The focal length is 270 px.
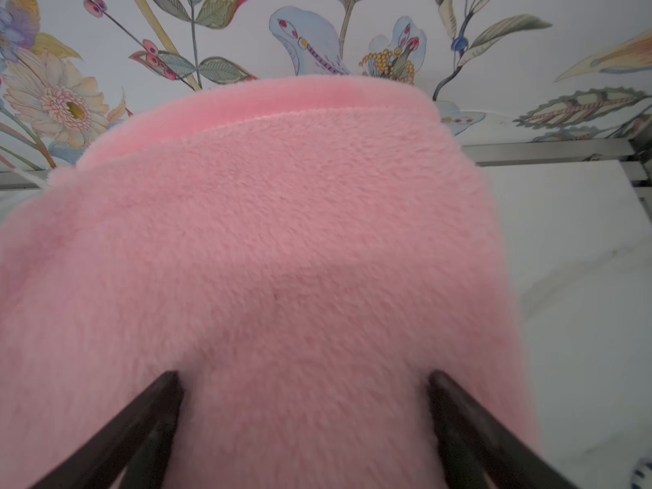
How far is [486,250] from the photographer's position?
4.27 inches

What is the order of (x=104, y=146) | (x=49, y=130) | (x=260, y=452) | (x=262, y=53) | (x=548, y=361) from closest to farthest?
(x=260, y=452) < (x=104, y=146) < (x=548, y=361) < (x=262, y=53) < (x=49, y=130)

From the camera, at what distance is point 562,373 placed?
0.23 meters

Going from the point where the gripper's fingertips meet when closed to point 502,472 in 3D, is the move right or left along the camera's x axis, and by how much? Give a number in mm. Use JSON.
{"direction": "right", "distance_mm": 48}

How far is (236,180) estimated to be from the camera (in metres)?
0.12

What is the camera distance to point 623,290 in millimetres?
249

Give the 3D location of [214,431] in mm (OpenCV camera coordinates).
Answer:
(-35, 54, 84)

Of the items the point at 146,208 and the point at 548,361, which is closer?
the point at 146,208

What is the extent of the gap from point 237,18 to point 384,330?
0.871 ft

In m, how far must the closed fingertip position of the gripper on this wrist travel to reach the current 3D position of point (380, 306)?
0.04

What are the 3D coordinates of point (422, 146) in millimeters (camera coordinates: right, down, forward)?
(43, -41, 126)

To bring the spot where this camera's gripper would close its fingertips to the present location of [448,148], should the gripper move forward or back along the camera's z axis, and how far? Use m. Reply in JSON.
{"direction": "forward", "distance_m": 0.031}

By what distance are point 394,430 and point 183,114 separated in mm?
159

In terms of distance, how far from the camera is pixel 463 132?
333 mm

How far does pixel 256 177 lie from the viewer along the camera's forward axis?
0.12 metres

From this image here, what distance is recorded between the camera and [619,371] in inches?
8.96

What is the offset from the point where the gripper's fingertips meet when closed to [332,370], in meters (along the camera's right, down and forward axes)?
(0.010, -0.009, -0.005)

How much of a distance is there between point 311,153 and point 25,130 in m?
0.45

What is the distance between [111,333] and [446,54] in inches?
12.45

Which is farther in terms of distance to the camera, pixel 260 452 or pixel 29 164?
pixel 29 164

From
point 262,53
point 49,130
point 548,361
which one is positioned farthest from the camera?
point 49,130

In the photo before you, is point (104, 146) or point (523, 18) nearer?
point (104, 146)

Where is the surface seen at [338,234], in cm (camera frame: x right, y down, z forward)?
(0.4, -0.4, 10.8)

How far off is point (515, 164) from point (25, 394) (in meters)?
0.42

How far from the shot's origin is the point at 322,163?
12.1 cm

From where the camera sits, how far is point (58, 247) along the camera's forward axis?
10.2 centimetres

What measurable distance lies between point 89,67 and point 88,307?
295 mm
